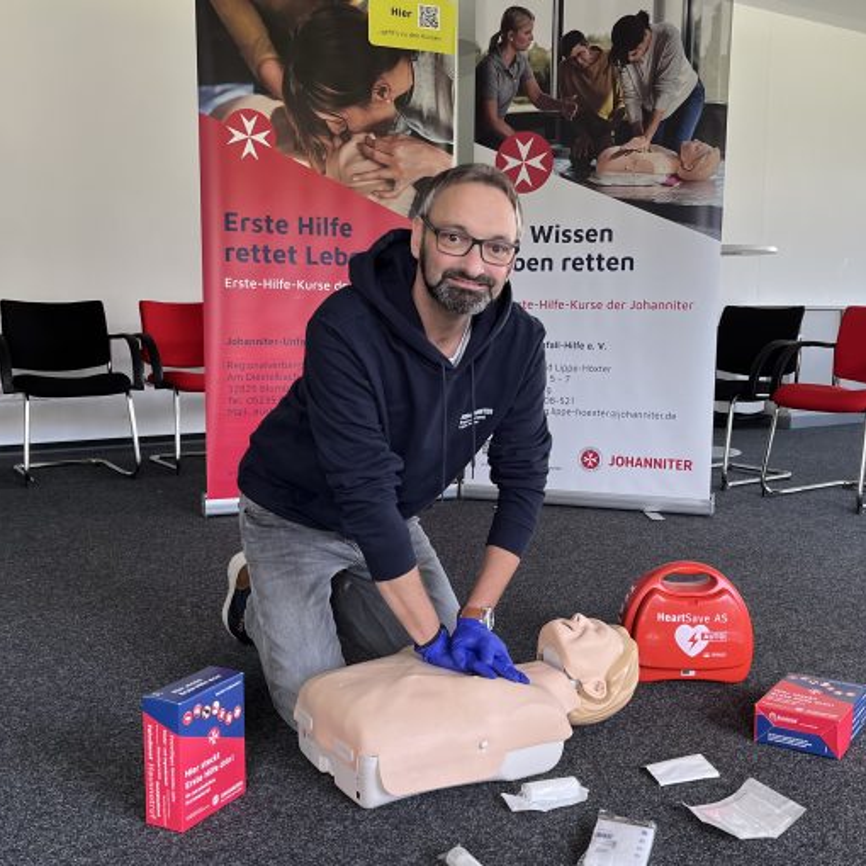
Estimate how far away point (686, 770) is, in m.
1.783
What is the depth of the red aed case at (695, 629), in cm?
218.8
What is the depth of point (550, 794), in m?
1.665
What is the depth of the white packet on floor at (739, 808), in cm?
162.5
